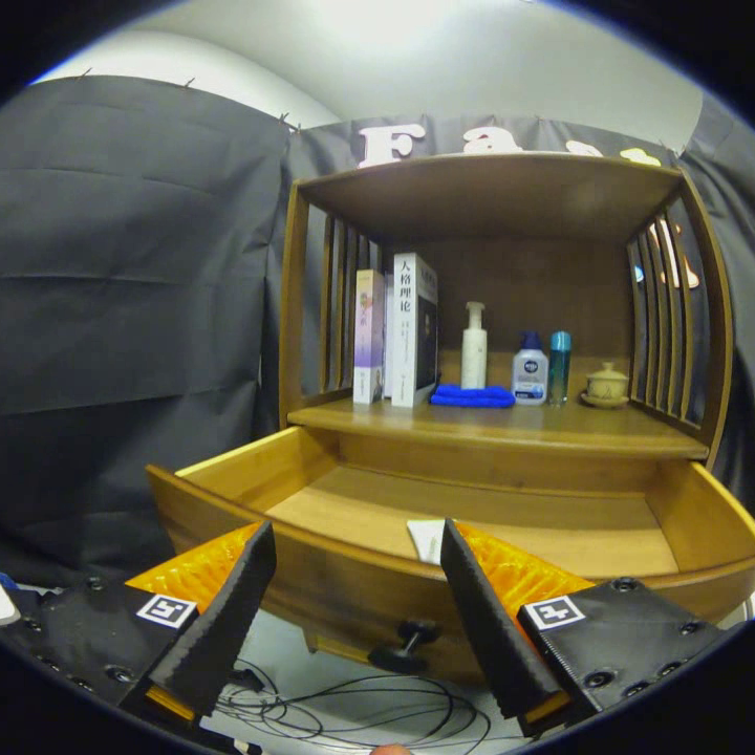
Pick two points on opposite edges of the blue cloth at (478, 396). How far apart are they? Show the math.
Actual size ≈ 13.2 cm
Opposite edges: (431, 394), (514, 398)
Size in pixels = sqrt((514 - 431)^2 + (398 - 394)^2) = 83 px
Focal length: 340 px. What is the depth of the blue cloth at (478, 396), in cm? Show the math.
Distance from the camera = focal length * actual size / size in pixels = 340 * 13.2 / 83 = 54.1 cm
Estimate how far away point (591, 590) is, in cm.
6.7
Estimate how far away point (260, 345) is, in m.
0.959
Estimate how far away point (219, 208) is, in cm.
91.0
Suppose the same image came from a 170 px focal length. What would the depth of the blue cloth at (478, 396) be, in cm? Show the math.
Distance from the camera = focal length * actual size / size in pixels = 170 * 13.2 / 83 = 27.0 cm
